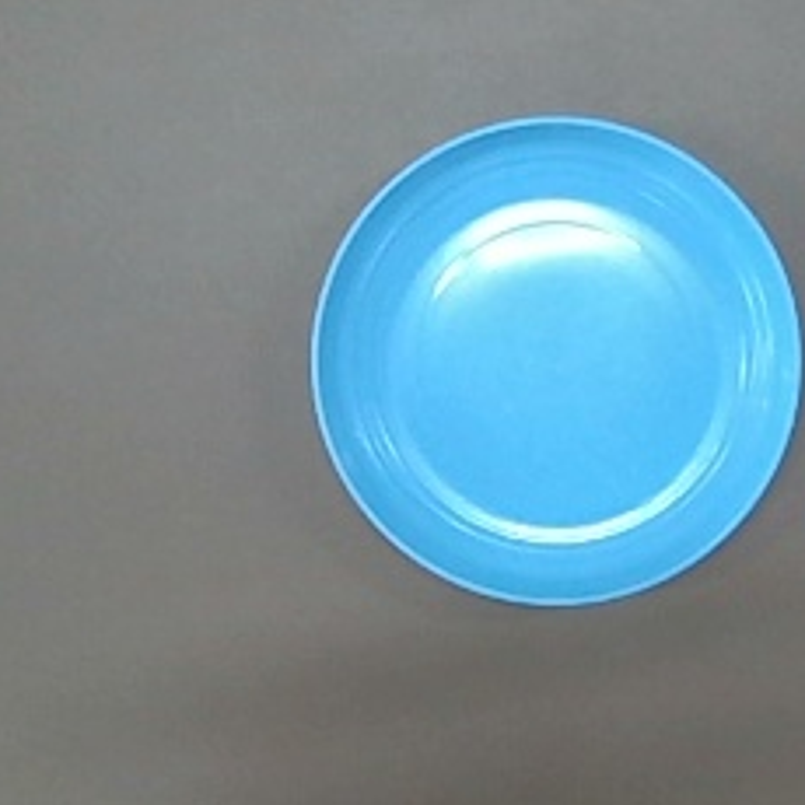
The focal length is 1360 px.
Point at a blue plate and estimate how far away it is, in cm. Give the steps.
Position in the image: (554, 337)
Edges: (385, 189), (731, 535)
Span in the image = √((731 − 385)² + (535 − 189)²) = 489 px
True span ≈ 19.8 cm
Distance from the camera = focal length × true span / span in the image = 1360 × 19.8 / 489 = 55.1 cm
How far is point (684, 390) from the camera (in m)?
0.56
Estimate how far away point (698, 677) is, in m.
0.59
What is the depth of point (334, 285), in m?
0.54
